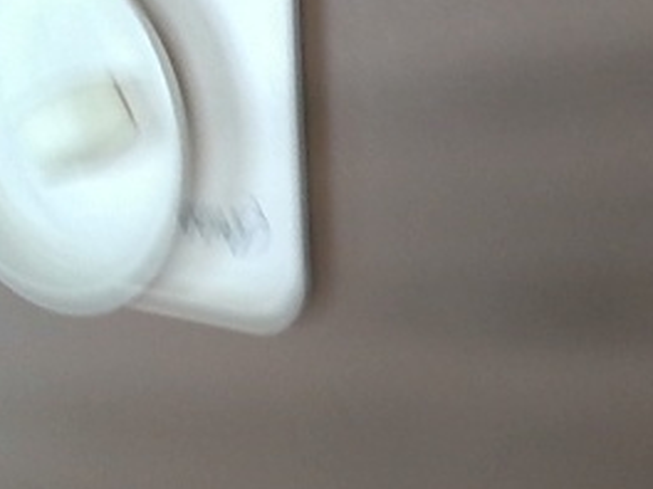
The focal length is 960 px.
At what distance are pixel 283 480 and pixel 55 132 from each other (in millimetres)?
237

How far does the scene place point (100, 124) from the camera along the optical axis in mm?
554

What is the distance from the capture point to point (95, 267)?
58.7 centimetres

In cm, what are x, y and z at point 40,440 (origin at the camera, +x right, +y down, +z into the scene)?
(-18.5, 13.0, 66.3)

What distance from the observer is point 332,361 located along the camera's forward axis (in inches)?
19.83

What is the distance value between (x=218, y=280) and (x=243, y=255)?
0.95 inches

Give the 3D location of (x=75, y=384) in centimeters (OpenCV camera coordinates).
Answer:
(-15.4, 8.8, 62.7)

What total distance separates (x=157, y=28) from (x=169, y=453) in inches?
9.88

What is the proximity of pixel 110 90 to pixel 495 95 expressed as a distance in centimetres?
23.0

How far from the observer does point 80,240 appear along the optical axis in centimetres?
58.8

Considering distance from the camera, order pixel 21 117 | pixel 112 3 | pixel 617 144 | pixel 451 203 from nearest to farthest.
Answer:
pixel 617 144 → pixel 451 203 → pixel 112 3 → pixel 21 117

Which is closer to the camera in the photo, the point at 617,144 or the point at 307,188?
the point at 617,144

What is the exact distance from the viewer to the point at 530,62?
1.313ft

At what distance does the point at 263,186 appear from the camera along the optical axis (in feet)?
1.632

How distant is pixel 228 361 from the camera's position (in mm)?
547

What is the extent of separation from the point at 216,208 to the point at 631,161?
8.96 inches

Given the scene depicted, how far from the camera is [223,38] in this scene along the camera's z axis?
489 millimetres

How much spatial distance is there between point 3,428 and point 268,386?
0.240m

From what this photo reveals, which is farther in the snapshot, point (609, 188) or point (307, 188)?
point (307, 188)

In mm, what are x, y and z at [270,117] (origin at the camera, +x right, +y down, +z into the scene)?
(-26, -63, 484)

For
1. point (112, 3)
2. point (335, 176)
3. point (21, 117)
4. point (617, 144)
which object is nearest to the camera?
point (617, 144)

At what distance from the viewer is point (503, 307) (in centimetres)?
43.7
